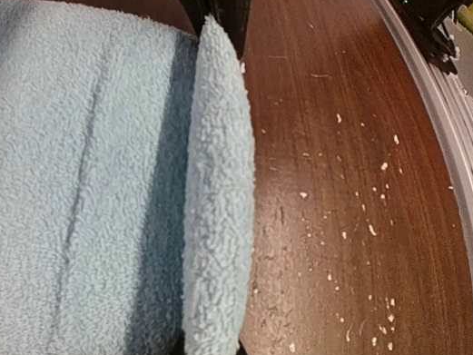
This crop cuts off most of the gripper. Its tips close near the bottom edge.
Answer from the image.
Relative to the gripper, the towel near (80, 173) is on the left.
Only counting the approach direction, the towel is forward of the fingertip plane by 2.8 centimetres.
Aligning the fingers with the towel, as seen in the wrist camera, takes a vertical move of 5.0 centimetres up.
